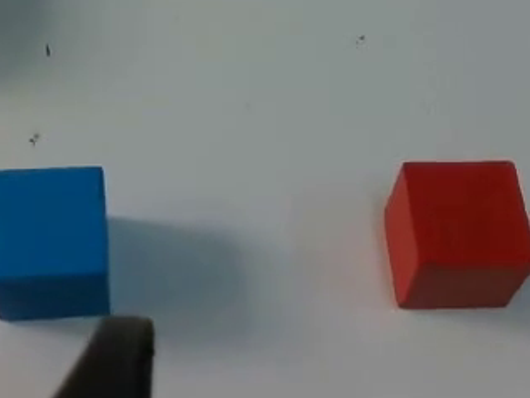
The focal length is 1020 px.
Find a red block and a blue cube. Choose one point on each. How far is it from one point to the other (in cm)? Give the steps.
Red block: pixel (457, 226), depth ≈ 42.3 cm
Blue cube: pixel (49, 255), depth ≈ 41.3 cm
Gap across the image ≈ 16.8 cm
Depth gap = 42.3 - 41.3 = 1.0 cm
Straight-line distance = √(gap across the image² + depth gap²) = √(16.8² + 1.0²) = 16.8 cm
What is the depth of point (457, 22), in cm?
54.7
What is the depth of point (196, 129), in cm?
50.7
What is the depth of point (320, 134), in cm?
50.7
